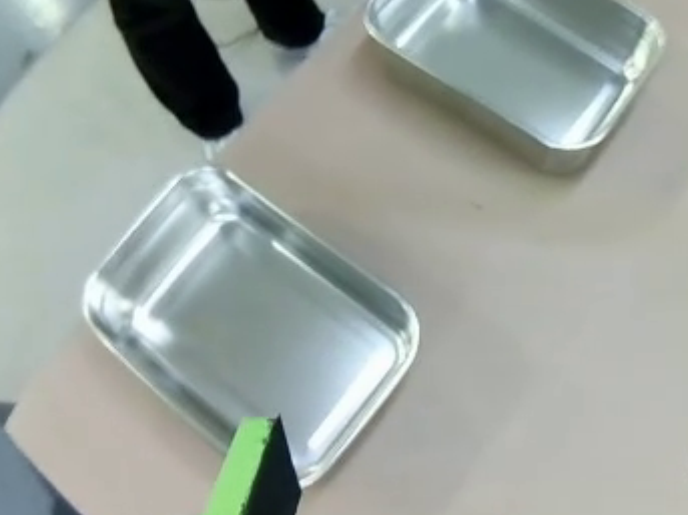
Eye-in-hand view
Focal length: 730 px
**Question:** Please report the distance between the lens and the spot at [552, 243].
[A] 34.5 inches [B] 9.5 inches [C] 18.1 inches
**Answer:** [C]

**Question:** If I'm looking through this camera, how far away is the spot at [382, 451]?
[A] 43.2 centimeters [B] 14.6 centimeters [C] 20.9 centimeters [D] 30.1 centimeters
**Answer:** [A]

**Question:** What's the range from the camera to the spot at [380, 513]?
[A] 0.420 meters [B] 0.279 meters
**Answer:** [A]

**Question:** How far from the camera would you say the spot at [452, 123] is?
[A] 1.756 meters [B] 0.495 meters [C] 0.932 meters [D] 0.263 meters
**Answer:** [B]

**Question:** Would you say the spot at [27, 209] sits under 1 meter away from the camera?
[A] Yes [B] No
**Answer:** [B]

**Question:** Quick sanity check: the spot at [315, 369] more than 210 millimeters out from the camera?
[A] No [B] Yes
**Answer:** [B]

